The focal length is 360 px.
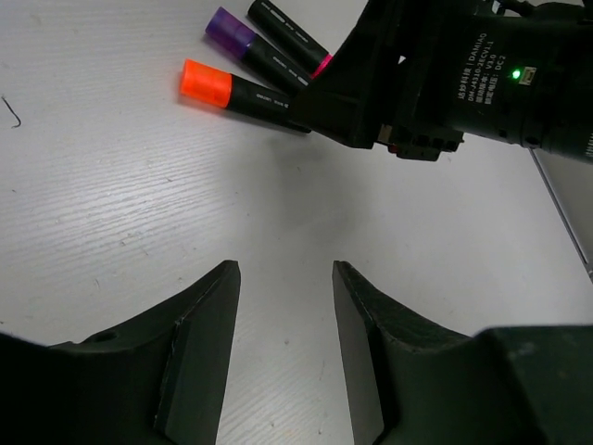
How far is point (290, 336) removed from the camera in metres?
0.247

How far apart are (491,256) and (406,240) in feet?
0.415

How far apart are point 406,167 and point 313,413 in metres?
0.233

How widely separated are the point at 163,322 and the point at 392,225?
0.265 metres

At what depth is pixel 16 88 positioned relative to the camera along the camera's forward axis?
20.2cm

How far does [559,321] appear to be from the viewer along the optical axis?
42.3cm

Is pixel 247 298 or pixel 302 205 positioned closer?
pixel 247 298

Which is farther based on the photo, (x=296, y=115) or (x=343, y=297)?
(x=296, y=115)

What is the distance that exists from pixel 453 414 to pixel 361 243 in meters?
0.257

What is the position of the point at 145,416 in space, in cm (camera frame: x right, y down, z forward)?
(-2.8, 3.4, 6.4)

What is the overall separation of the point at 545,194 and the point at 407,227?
28.0 centimetres

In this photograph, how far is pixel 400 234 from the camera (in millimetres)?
325

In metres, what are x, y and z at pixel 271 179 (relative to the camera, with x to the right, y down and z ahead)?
(-0.020, -0.036, 0.271)

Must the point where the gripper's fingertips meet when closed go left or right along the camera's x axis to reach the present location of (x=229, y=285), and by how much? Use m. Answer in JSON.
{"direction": "left", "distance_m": 0.019}

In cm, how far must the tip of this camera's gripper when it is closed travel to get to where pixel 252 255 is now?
10.2

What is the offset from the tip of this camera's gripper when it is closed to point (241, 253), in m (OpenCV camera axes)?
(-0.033, 0.001, 0.095)

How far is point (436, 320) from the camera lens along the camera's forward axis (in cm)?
32.1

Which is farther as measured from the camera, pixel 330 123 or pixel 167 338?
pixel 330 123

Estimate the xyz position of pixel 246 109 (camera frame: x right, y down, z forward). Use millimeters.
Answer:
(-38, -85, 262)

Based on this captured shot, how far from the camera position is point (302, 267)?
0.872 feet

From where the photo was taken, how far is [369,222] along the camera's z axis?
30.9 cm

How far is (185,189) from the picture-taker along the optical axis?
236 millimetres

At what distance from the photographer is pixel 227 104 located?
0.840 ft

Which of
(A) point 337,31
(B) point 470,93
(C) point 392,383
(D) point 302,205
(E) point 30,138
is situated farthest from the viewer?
(A) point 337,31

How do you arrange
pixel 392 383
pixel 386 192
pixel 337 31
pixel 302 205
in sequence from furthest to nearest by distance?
1. pixel 337 31
2. pixel 386 192
3. pixel 302 205
4. pixel 392 383

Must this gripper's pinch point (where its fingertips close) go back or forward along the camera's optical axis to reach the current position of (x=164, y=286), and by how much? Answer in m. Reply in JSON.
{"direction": "forward", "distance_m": 0.066}

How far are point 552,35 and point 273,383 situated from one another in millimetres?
232
